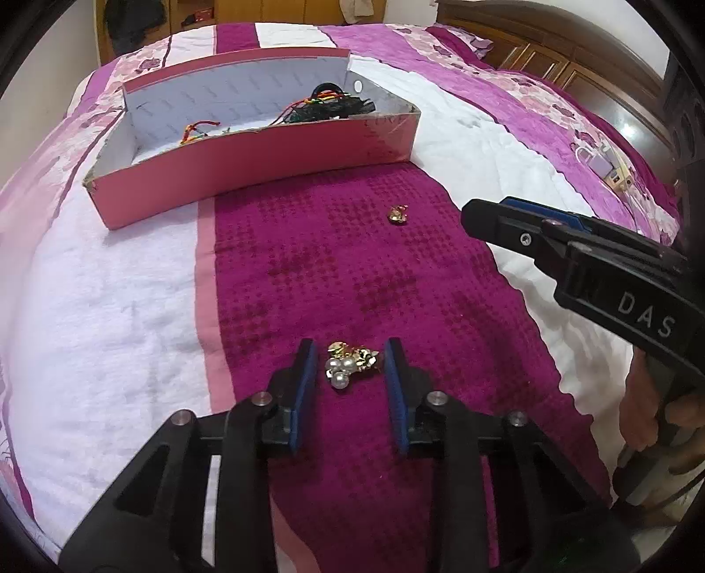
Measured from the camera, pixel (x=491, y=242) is 4.3 inches away.
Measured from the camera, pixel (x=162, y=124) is 8.5 inches away.
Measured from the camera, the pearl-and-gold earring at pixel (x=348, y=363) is 4.6 inches away.
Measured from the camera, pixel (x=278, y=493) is 3.4 inches away.
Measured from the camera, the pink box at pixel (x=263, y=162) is 6.6 inches away.
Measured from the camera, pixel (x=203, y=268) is 5.4 inches away.
